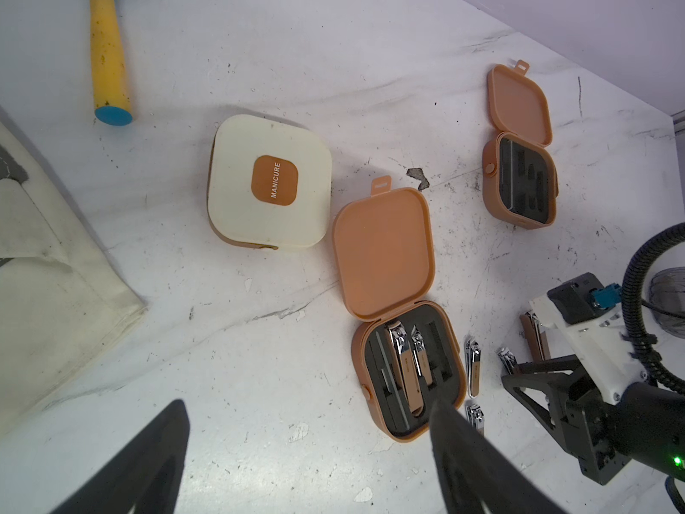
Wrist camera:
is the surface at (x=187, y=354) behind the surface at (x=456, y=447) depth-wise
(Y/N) Y
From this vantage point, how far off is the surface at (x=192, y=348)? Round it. 23 cm
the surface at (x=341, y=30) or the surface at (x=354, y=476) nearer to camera The surface at (x=354, y=476)
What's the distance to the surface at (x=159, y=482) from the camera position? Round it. 8 cm
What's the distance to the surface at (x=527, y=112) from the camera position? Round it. 44 cm
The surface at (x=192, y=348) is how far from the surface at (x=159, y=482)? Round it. 17 cm
